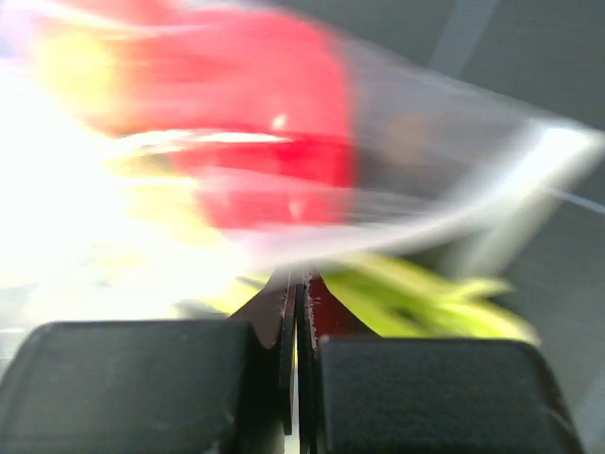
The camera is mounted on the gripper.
<question>Quick one: depth of the celery leaves seen at <424, 303>?</question>
<answer>Roughly 149 mm.</answer>
<question>Compute the norm of the vector from pixel <544, 288> to the celery leaves seen at <424, 303>.</question>
<answer>46 mm or so.</answer>
<question>From where this photo was taken, how far away is the red food seen at <274, 147>?</question>
<answer>It's roughly 157 mm from the lens.</answer>
<question>From the camera, how far is pixel <522, 297>?</question>
<answer>That's 146 mm.</answer>
<question>Tell me how far into the scene pixel <446, 222> sits, measured from the camera.</question>
<answer>The camera is 158 mm from pixel <446, 222>.</answer>
